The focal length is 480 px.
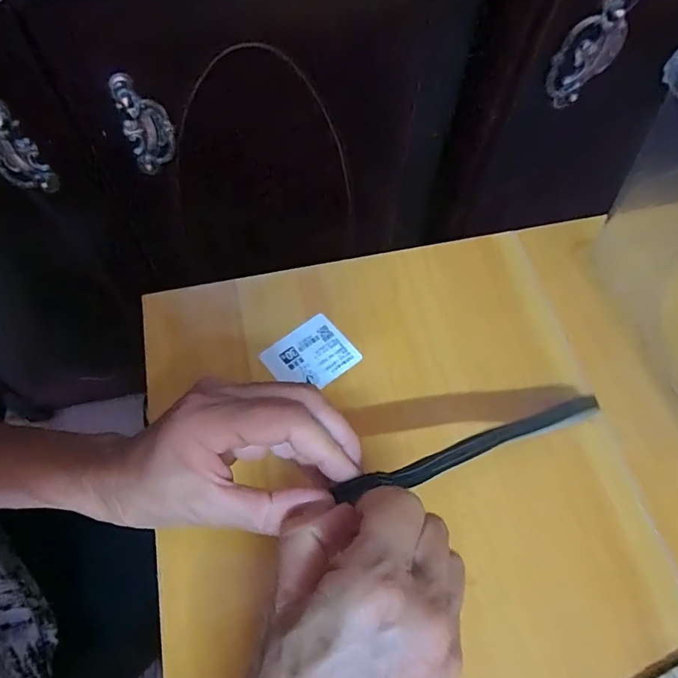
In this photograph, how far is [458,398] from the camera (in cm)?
33.9

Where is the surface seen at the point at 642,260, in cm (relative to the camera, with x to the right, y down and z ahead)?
(21.3, -5.2, 37.9)

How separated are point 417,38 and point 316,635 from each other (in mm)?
474

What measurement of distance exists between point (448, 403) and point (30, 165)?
40.4 cm

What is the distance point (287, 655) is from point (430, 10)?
0.476 meters

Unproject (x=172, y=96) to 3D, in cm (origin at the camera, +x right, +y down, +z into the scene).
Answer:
(-14.5, -20.4, 42.1)

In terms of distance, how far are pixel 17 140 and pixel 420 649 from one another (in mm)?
466

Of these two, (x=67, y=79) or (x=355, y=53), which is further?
(x=355, y=53)

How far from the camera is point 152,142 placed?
43.2 centimetres

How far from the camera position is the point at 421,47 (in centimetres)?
46.5

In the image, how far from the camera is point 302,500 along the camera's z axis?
0.208m

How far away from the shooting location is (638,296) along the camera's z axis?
37.3 cm

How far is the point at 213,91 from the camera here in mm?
427

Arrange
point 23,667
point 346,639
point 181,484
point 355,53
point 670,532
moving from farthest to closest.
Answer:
point 355,53, point 670,532, point 23,667, point 181,484, point 346,639

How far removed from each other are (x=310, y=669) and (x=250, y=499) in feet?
0.257

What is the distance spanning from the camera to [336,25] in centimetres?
42.5

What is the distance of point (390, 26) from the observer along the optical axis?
0.439m

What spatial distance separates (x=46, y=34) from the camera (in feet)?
1.157

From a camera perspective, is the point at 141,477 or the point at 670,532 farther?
the point at 670,532

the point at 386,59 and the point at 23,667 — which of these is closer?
the point at 23,667

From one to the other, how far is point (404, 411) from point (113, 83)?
0.339m

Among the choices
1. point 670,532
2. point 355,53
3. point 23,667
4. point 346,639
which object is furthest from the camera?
point 355,53

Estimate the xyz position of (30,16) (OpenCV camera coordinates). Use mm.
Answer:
(-217, -223, 339)
